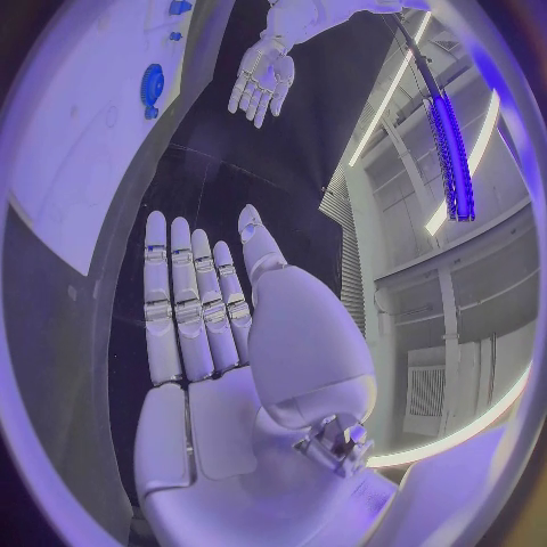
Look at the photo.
Prompt: At what distance from the camera does the spot at pixel (154, 180) appear? [millimetres] Just the number.
Response: 585

